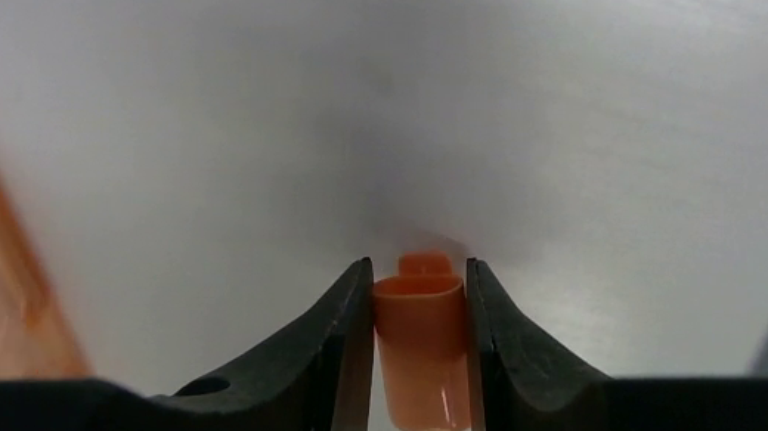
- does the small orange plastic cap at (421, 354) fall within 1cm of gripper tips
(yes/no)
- no
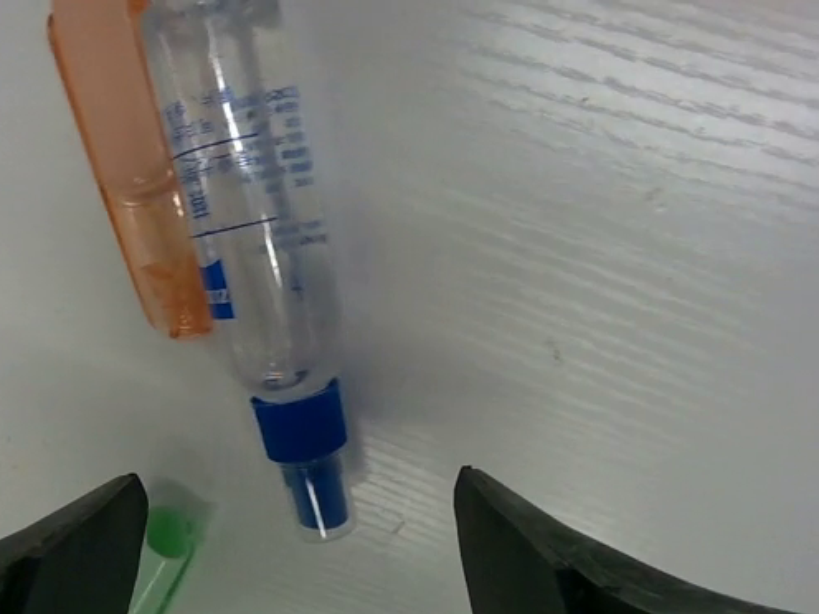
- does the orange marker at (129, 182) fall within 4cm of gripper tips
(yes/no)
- no
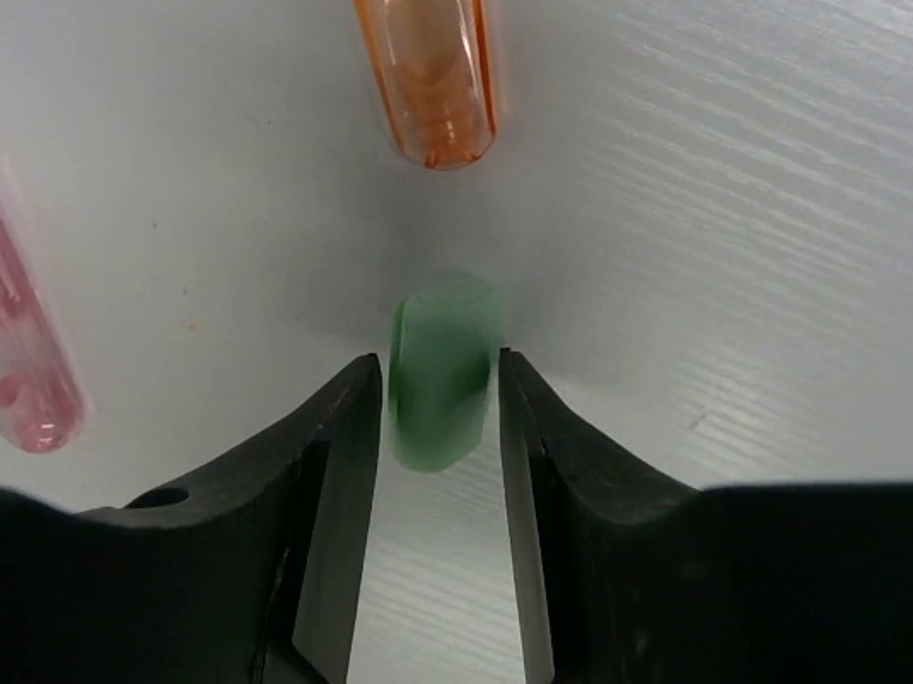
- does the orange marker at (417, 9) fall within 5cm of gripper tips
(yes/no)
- no
